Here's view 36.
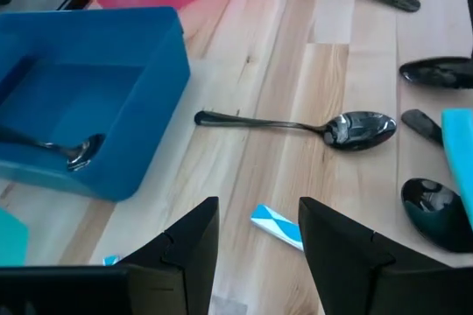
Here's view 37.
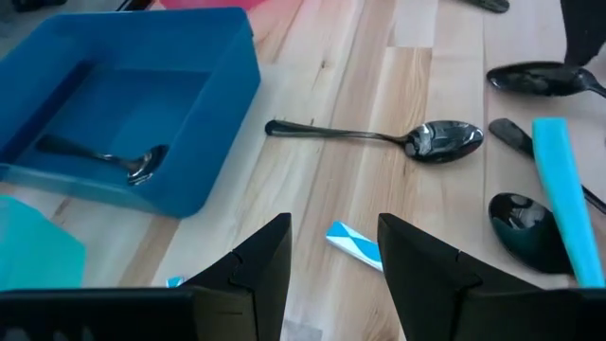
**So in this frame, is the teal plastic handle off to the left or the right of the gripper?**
right

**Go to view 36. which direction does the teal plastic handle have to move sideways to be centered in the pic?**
left

